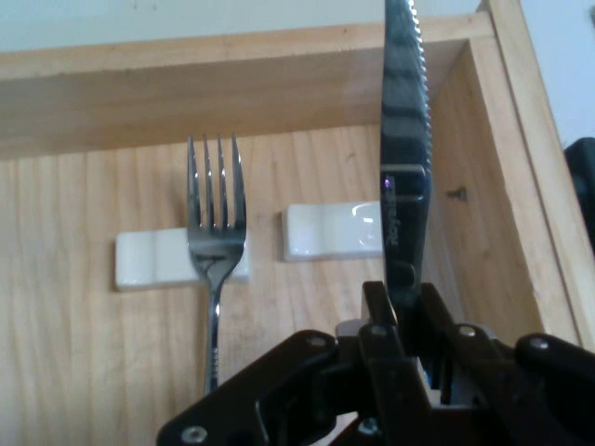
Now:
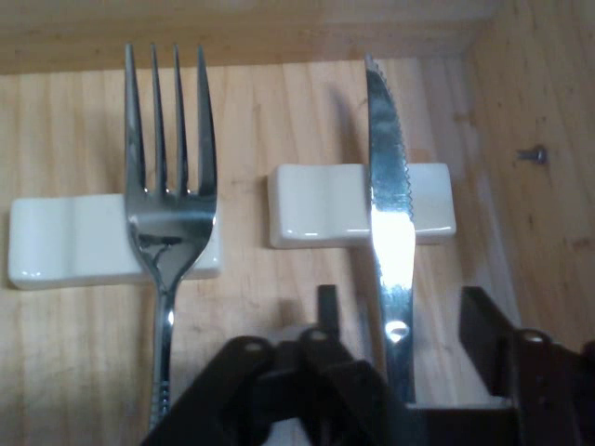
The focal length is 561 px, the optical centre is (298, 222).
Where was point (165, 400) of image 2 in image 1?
[215, 364]
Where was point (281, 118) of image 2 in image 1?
[291, 171]
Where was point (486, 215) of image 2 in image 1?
[438, 235]
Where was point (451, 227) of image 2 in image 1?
hidden
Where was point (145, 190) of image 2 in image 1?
[200, 226]
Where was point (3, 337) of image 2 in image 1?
[111, 323]
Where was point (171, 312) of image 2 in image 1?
[218, 305]
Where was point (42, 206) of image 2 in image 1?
[135, 237]
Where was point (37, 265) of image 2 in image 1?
[133, 275]
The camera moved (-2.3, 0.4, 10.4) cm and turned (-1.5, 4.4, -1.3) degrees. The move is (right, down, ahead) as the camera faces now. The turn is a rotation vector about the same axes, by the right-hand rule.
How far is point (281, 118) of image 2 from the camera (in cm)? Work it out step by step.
Match in image 1: (291, 171)
Lens distortion: small
Corrected for the turn = (291, 171) rotated by (1.5, -4.4, 1.3) degrees = (249, 155)
Disparity in y = 155 - 118 = 37 px
Pixels from centre = 155 - 222 = -67 px
Depth = (focal length * move down - pixels from centre * move ahead) / disparity = (561 * 0.4 - (-67) * 10.4) / 37 = (224.4 - (-696.8)) / 37 = 921.2 / 37 = 24.9 cm
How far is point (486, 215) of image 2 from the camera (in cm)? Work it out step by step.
Match in image 1: (438, 235)
Lens distortion: small
Corrected for the turn = (438, 235) rotated by (1.5, -4.4, 1.3) degrees = (393, 223)
Disparity in x = 393 - 486 = -93 px
Pixels from centre = 393 - 298 = 95 px
Depth = (focal length * move right - pixels from centre * move ahead) / disparity = (561 * (-2.3) - 95 * 10.4) / (-93) = (-1290.3 - 988) / (-93) = -2278.3 / (-93) = 24.5 cm
